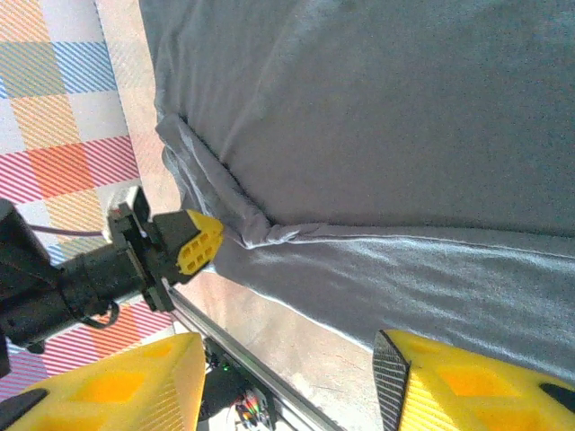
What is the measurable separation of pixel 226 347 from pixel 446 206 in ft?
1.492

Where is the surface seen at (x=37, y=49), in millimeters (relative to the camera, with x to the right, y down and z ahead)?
(-422, -287, 600)

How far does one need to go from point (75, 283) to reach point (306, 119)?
0.239 meters

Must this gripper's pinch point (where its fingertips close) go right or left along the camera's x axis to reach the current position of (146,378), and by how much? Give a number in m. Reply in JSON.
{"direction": "left", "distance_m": 0.028}

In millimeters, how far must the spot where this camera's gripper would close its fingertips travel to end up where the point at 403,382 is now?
31

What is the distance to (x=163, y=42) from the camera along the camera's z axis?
421mm

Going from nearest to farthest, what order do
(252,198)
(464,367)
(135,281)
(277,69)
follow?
1. (464,367)
2. (277,69)
3. (135,281)
4. (252,198)

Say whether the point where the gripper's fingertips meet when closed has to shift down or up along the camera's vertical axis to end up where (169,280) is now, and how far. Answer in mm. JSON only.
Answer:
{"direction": "down", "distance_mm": 27}

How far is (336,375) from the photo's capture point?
33.7cm

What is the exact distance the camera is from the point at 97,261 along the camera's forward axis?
12.45 inches

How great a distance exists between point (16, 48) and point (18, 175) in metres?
0.212

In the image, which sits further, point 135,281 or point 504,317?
point 135,281

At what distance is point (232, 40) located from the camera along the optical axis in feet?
1.021

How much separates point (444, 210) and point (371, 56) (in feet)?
0.322

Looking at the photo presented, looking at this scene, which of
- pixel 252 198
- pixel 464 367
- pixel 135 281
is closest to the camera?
pixel 464 367

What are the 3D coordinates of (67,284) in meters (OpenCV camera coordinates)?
(-0.185, 0.058, 0.300)

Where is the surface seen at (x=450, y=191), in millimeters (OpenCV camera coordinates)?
(89, -13, 188)

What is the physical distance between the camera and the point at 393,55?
0.194 m

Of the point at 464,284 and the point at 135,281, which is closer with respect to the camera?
the point at 464,284

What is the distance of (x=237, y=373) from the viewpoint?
0.533 m

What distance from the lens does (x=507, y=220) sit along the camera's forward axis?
17.0 cm

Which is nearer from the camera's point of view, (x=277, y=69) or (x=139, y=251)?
(x=277, y=69)

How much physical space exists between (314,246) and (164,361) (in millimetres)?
227

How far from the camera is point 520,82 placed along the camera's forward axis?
0.151m

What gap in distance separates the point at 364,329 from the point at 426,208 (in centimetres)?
12.3

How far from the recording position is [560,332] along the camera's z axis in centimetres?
16.4

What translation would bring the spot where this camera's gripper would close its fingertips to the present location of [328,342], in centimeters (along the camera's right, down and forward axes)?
(4.1, 8.3, 23.7)
